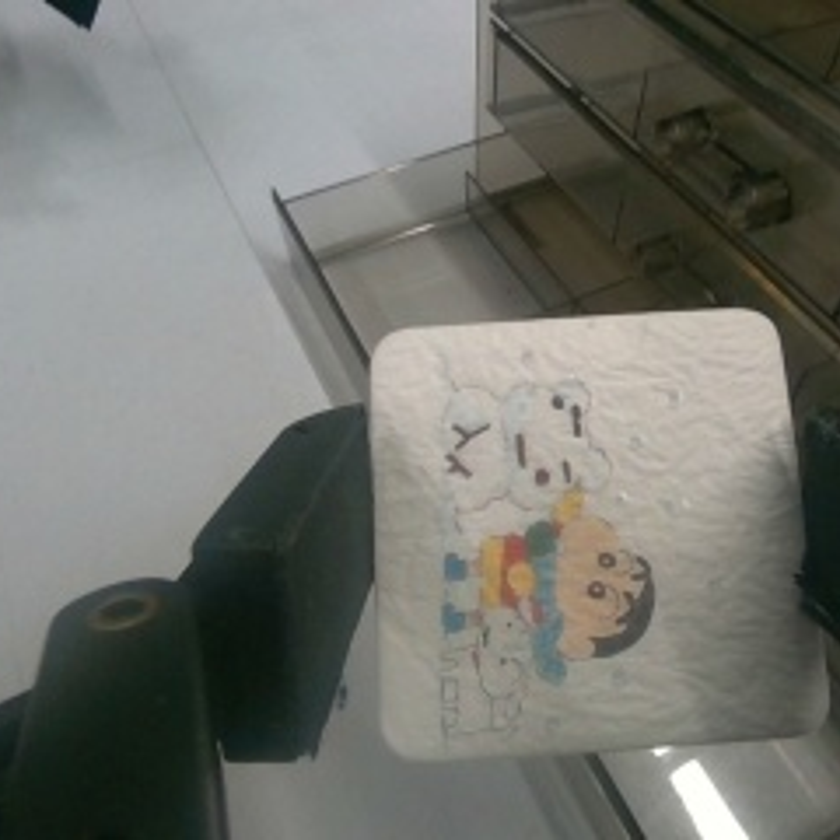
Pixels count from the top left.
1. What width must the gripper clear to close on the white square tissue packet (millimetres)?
48mm
